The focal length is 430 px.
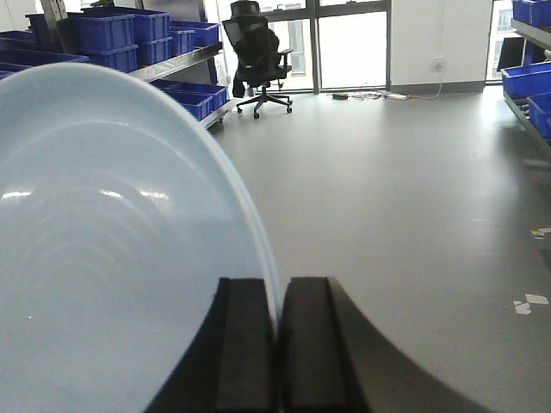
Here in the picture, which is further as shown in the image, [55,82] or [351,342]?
[55,82]

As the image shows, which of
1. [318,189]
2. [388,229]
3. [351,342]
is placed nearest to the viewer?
[351,342]

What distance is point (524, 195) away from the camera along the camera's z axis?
2122 millimetres

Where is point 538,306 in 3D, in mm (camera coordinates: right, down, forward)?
(905, 395, 1478)

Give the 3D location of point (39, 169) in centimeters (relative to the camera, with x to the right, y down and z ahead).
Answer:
(-9.9, -1.0, 17.9)

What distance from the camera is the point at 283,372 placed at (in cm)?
8.5

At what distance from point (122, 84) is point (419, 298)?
1.636 m

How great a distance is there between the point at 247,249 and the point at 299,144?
3.312m

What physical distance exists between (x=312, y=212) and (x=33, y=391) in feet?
7.173

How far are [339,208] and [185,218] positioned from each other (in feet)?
7.319

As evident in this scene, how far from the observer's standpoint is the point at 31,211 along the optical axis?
180mm

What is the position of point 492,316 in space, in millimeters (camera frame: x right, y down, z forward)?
(749, 428, 1480)

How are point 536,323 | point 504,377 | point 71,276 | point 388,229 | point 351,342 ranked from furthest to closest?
1. point 388,229
2. point 536,323
3. point 504,377
4. point 71,276
5. point 351,342

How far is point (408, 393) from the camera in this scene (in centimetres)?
6.9

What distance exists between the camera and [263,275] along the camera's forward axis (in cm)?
12.0

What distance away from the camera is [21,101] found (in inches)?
6.48

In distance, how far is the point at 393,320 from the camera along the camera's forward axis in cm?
153.1

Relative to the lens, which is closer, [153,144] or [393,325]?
[153,144]

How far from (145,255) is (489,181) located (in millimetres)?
2494

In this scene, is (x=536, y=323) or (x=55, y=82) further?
(x=536, y=323)

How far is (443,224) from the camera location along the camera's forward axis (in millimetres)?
2048

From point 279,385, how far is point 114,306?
126 mm

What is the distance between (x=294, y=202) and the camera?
8.207 feet
